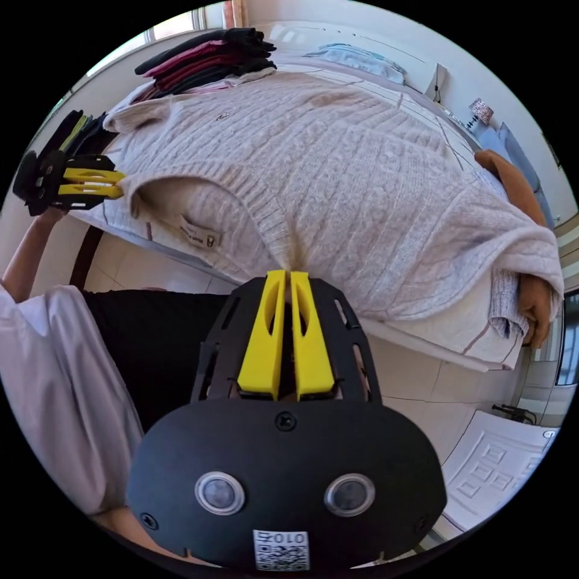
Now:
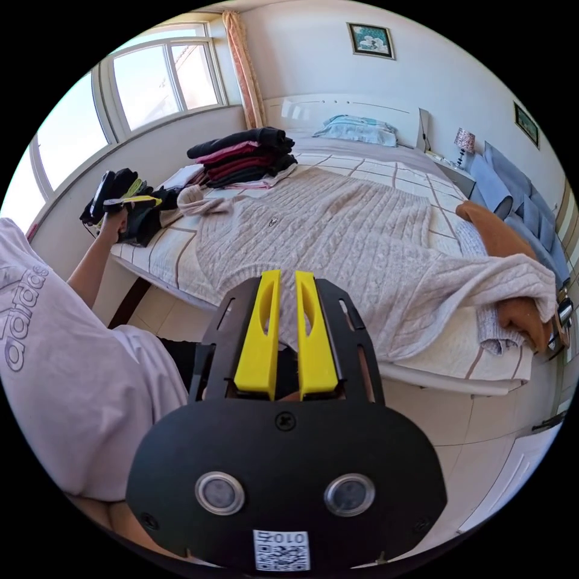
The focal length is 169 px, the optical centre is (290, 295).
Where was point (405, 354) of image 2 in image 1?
[410, 313]
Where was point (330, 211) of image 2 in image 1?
[312, 103]
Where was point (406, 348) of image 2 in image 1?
[414, 304]
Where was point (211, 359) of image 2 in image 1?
on the gripper
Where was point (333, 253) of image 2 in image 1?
[312, 143]
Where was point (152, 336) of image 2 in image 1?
[75, 294]
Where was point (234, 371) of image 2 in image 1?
on the gripper
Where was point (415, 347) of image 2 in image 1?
[427, 306]
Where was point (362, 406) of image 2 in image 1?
on the gripper
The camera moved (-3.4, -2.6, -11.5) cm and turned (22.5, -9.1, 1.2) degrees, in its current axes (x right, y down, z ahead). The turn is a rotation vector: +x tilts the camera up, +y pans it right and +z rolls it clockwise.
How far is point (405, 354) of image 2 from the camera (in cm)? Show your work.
Same point in image 1: (410, 313)
Lens distortion: too large to triangulate
Depth ≈ 22.9 cm
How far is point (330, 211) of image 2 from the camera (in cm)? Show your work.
Same point in image 1: (312, 103)
Lens distortion: too large to triangulate
Depth ≈ 38.6 cm
